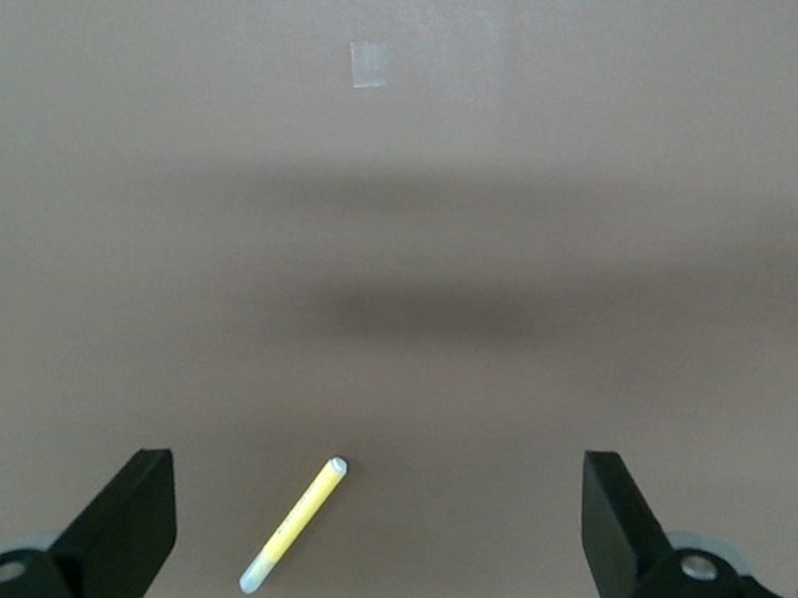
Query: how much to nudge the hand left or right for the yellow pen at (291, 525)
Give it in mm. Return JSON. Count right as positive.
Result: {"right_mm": -91}
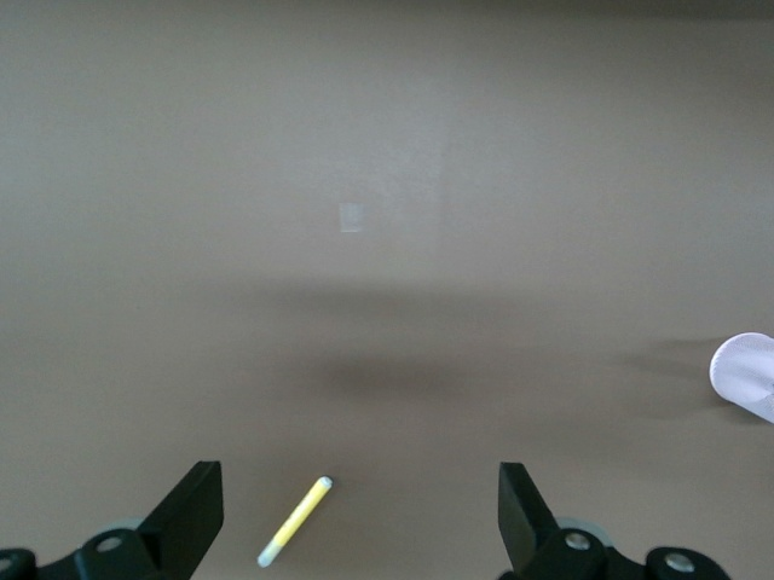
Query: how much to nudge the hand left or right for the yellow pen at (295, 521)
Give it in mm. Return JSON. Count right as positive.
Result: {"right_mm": -99}
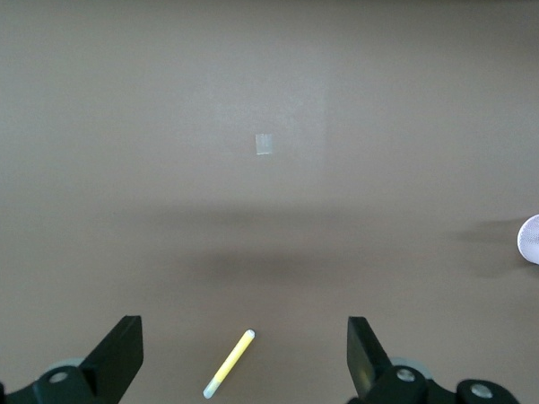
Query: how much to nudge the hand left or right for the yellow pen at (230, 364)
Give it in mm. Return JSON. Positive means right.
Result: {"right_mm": -50}
